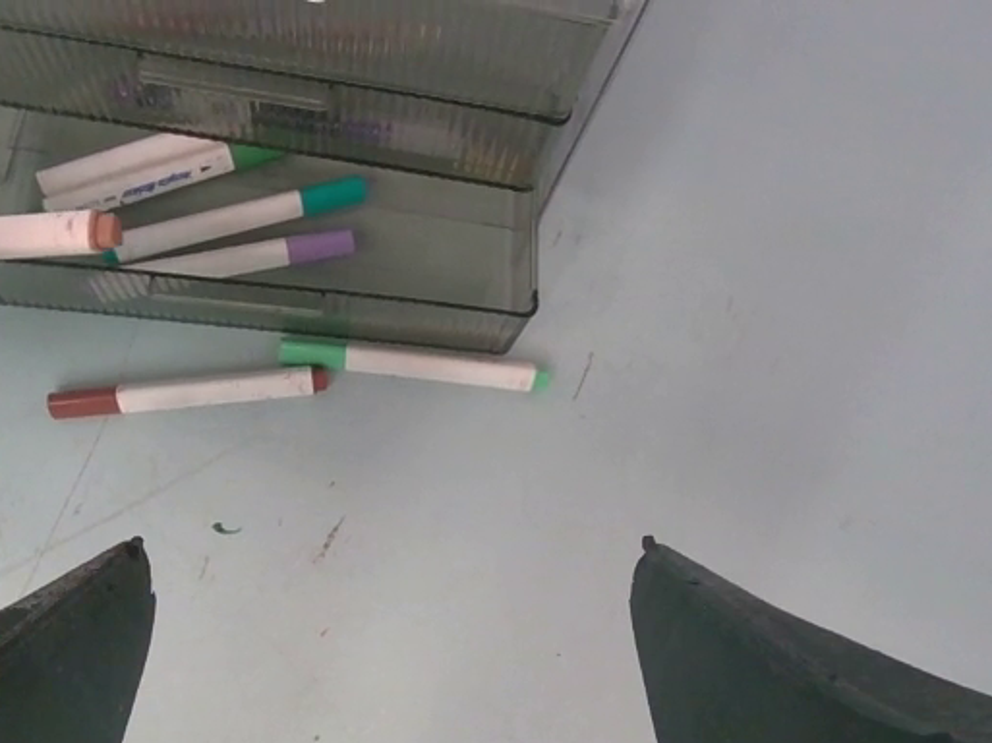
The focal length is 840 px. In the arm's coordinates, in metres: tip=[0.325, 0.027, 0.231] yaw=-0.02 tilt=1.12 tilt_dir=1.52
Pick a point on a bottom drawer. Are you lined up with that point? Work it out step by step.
Bottom drawer: pixel (418, 310)
Spot straight below the gripper: (361, 614)
Gap right in the image: about 0.022 m
Gap up in the image: about 0.120 m
Image right, in the arm's axes = (cos(yaw), sin(yaw)) = (cos(-0.02), sin(-0.02)) = (1.000, -0.020)
Image up, in the arm's axes = (-sin(yaw), cos(yaw)) = (0.020, 1.000)
Move = gap right * image right + gap up * image up = 0.022 * (1.000, -0.020) + 0.120 * (0.020, 1.000) = (0.024, 0.120) m
Target = tip + move = (0.325, 0.027) + (0.024, 0.120) = (0.349, 0.147) m
Length of the move = sqrt(0.024^2 + 0.120^2) = 0.122 m
Lined up (within 0.02 m)? 0.122 >= 0.02, so no
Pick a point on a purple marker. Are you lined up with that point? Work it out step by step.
Purple marker: pixel (298, 250)
Spot straight below the gripper: (361, 614)
Gap right in the image: about -0.030 m
Gap up in the image: about 0.160 m
Image right, in the arm's axes = (cos(yaw), sin(yaw)) = (cos(-0.02), sin(-0.02)) = (1.000, -0.020)
Image up, in the arm's axes = (-sin(yaw), cos(yaw)) = (0.020, 1.000)
Move = gap right * image right + gap up * image up = -0.030 * (1.000, -0.020) + 0.160 * (0.020, 1.000) = (-0.027, 0.161) m
Target = tip + move = (0.325, 0.027) + (-0.027, 0.161) = (0.298, 0.188) m
Length of the move = sqrt((-0.027)^2 + 0.161^2) = 0.163 m
Lined up (within 0.02 m)? 0.163 >= 0.02, so no
